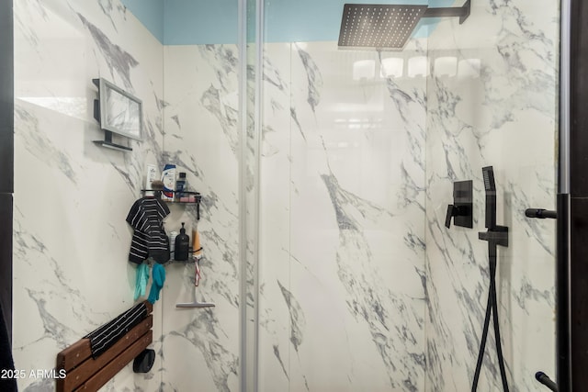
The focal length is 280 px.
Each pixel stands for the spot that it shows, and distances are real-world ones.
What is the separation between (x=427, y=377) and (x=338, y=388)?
1.16 feet

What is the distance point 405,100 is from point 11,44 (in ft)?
4.03

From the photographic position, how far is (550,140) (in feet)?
1.97

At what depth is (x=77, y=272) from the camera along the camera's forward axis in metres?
0.93

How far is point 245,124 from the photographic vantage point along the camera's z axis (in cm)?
105

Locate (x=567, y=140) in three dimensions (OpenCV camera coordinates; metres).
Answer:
(0.55, -0.11, 0.55)

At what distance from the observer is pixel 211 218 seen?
1.07 m

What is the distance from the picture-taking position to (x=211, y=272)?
3.56 feet

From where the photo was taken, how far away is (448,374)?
1.03 metres

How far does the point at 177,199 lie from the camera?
104cm

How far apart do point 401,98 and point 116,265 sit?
1.26m

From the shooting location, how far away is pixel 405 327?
1105 millimetres

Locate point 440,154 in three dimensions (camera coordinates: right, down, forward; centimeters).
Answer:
(55, -16, 104)

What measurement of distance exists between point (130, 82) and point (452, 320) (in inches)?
57.8

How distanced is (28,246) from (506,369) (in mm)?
1366

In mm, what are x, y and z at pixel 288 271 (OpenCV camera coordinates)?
(-25, 318, 1170)

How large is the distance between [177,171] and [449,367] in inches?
49.1

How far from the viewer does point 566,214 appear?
547 mm
